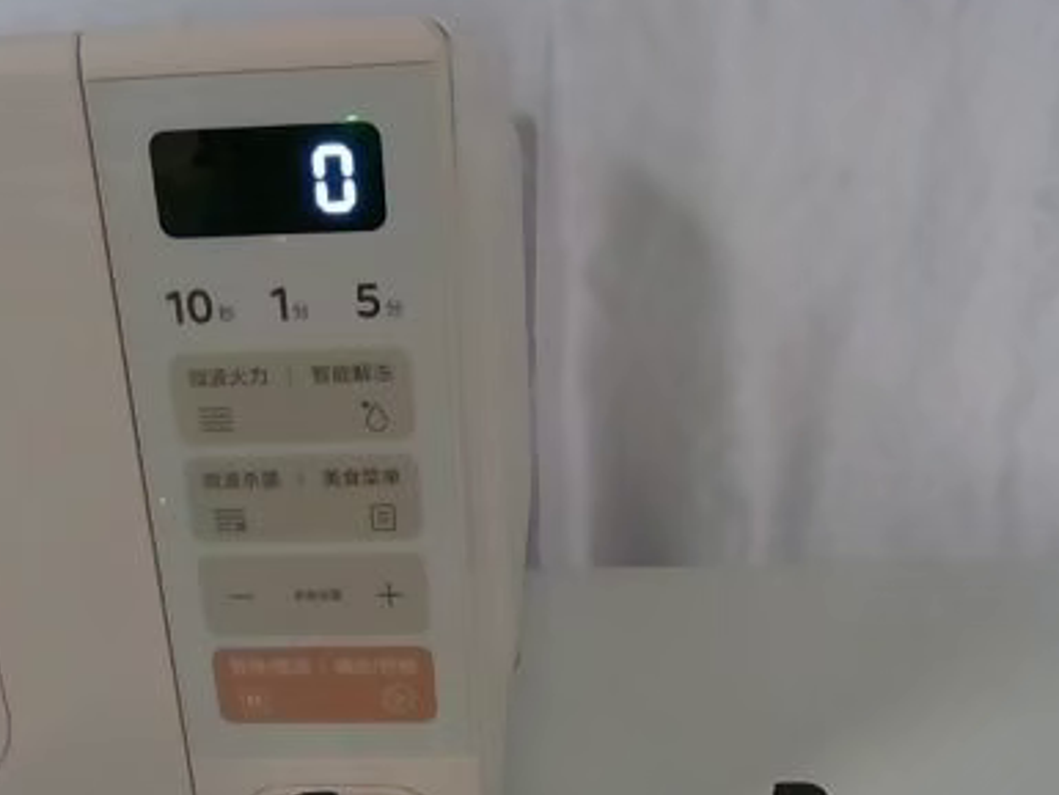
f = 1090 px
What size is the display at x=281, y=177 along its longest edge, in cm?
5.2 cm
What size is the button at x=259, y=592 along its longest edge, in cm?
5.7 cm
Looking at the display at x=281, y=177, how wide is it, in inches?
0.9 in
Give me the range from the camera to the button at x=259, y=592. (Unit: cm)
28.0 cm
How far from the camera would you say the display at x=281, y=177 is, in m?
0.244 m
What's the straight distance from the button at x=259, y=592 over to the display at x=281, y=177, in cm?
10.5 cm
